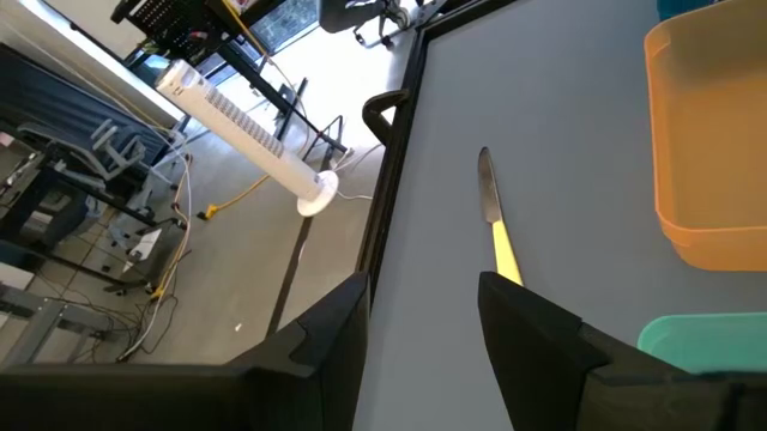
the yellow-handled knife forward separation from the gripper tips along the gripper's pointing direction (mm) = 198
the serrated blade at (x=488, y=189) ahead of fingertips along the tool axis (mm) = 278
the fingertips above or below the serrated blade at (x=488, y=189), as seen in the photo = below
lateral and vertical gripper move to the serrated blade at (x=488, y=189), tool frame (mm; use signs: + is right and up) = 89, -49
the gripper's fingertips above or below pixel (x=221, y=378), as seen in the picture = above
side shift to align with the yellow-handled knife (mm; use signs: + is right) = 90
